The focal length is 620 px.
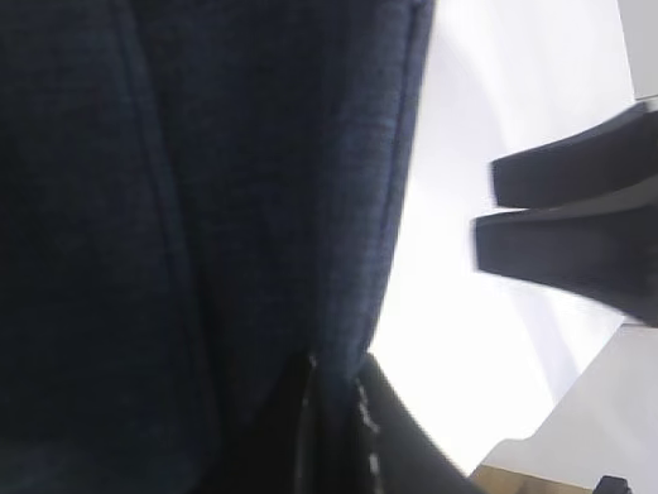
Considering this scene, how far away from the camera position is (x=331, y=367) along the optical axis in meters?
0.109

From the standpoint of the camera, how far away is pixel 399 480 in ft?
0.250

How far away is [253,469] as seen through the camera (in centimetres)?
7.8

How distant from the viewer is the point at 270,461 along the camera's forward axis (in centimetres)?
8.0

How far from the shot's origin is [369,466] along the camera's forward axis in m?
0.080

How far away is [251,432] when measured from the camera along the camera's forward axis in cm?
8.8

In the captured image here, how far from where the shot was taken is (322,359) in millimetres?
110

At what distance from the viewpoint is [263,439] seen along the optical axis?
0.086 m

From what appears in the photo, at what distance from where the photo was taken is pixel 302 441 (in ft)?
0.285

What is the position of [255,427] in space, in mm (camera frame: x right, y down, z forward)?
(-10, 26, 89)
